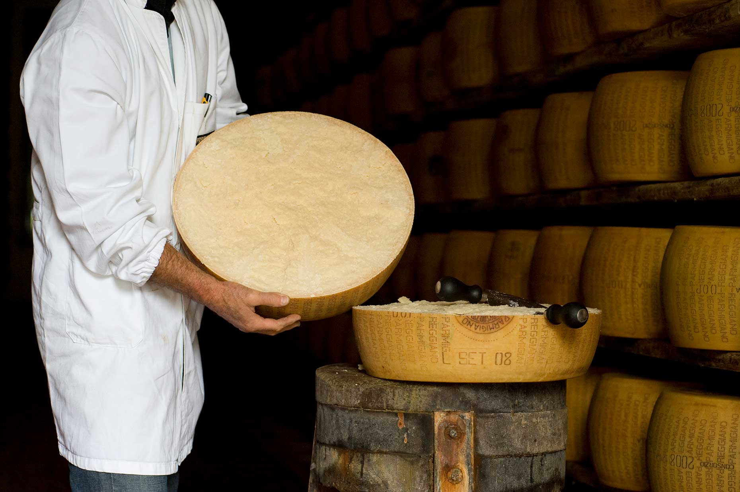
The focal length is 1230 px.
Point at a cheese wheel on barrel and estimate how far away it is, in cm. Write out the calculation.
Position in the image: (470, 343)
Edge pixels: (354, 334), (594, 349)
Apparent size = sqrt((594 - 354)^2 + (349 - 334)^2) = 240 px
Real size: about 42.0 cm
Depth = focal length * real size / apparent size = 1230 * 42.0 / 240 = 215.2 cm
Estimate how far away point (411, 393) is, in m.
2.18
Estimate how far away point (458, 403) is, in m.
2.17
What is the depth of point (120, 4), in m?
2.39
